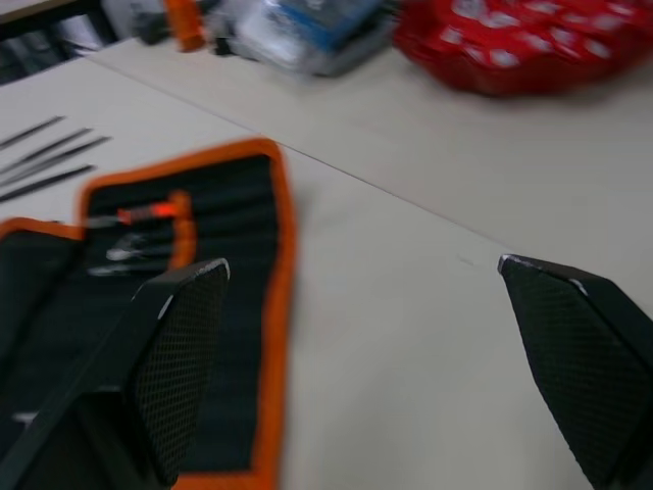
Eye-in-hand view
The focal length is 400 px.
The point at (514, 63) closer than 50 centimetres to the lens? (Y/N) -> Y
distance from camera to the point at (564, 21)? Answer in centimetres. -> 33.1 centimetres
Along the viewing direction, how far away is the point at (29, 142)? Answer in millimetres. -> 433 millimetres
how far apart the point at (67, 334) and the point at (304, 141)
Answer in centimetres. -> 21.1 centimetres
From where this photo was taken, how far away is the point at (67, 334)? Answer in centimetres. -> 21.5 centimetres
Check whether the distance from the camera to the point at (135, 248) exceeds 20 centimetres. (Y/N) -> Y
